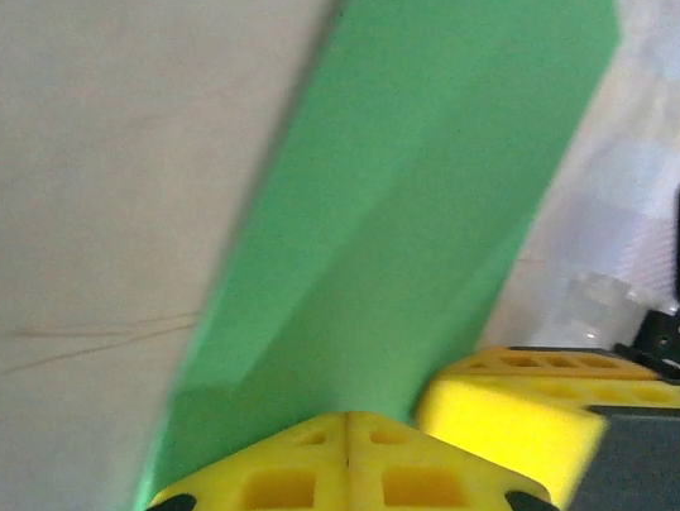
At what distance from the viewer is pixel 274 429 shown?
8.3 centimetres

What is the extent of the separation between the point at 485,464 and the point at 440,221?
0.153 feet

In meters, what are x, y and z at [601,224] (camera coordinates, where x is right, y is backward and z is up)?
(0.104, -0.196, 0.012)

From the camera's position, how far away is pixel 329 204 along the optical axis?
0.239 ft

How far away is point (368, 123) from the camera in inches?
2.86

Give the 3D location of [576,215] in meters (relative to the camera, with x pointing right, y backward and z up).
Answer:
(0.081, -0.168, 0.014)

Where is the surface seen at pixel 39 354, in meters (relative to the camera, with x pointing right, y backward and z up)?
(-0.030, -0.050, -0.010)

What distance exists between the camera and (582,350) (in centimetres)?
16.1

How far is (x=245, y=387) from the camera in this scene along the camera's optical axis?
0.244 ft

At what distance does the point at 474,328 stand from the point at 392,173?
0.223 feet

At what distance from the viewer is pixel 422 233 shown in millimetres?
95

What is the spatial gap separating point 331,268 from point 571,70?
0.282ft

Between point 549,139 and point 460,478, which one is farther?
point 549,139

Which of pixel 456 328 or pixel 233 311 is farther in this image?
pixel 456 328

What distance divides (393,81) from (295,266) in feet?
0.10

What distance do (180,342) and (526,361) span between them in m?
0.11

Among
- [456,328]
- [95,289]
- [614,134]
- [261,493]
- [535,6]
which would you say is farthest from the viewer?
[614,134]

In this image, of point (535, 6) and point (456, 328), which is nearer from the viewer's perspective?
point (535, 6)

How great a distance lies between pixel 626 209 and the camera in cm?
22.1

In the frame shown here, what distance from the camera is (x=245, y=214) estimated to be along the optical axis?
62 mm

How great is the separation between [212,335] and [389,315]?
0.04 metres

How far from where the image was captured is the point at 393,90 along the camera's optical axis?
7.4 cm

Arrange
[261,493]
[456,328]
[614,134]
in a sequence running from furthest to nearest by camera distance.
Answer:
1. [614,134]
2. [456,328]
3. [261,493]
